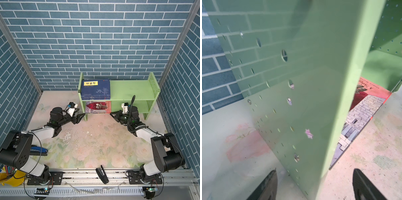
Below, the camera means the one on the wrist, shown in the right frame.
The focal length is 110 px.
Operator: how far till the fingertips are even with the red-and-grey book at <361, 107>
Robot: 0.107 metres
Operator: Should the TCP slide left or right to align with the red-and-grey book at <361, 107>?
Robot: Right
